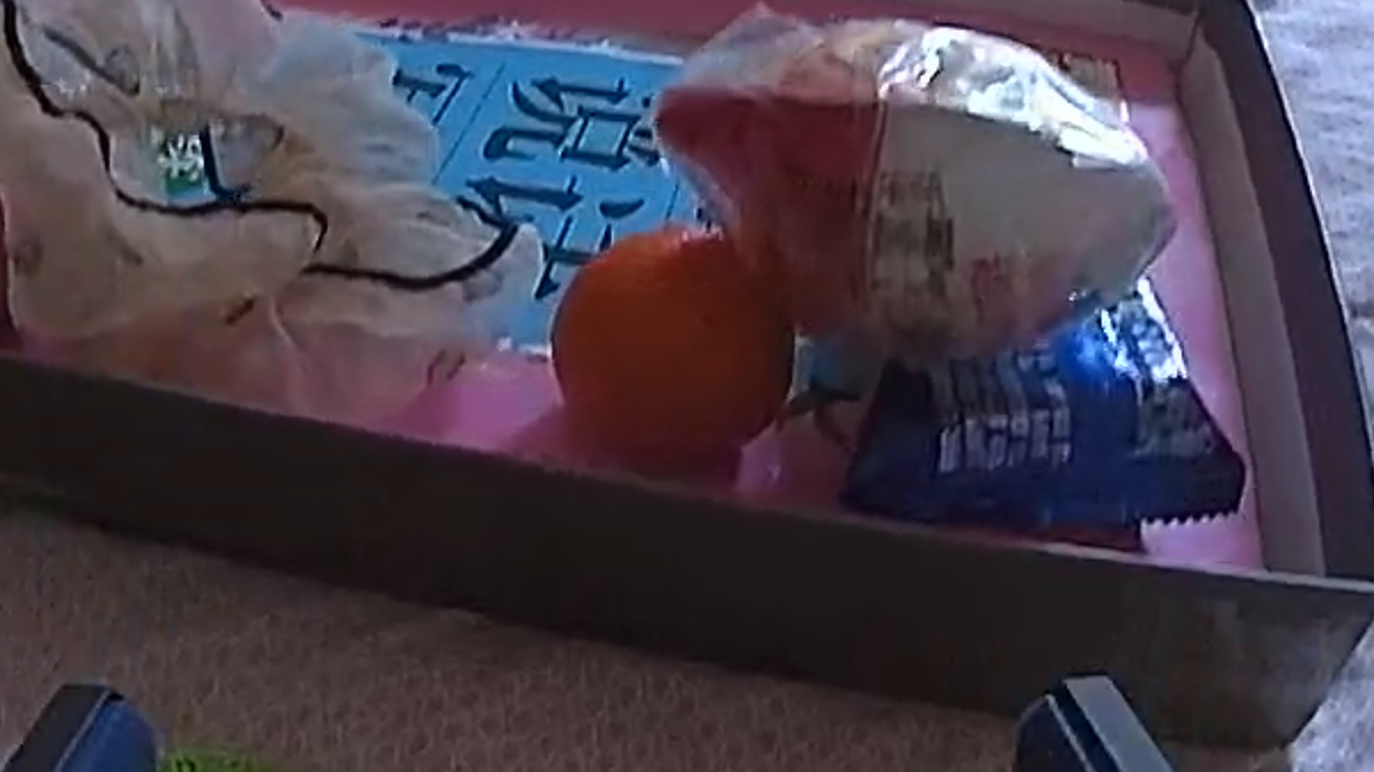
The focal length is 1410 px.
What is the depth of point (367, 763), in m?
0.195
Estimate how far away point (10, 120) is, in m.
0.212
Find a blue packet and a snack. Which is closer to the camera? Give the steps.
Blue packet: at (1086, 429), depth ≈ 21.2 cm
Snack: at (933, 202), depth ≈ 19.2 cm
Depths: 19.2 < 21.2
Closer to the camera: snack
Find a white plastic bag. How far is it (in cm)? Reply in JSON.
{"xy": [209, 170], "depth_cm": 23.7}
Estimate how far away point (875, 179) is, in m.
0.194
